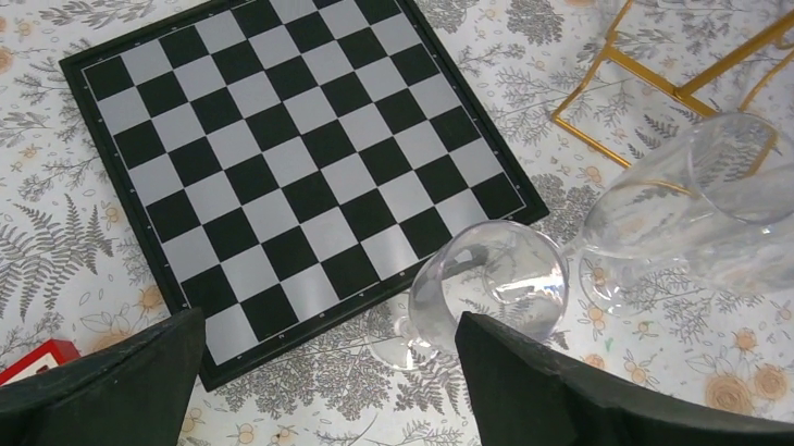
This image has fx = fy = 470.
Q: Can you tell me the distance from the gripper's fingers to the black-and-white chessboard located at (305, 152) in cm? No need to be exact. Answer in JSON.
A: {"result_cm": 27}
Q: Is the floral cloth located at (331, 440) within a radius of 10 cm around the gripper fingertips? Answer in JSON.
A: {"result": false}
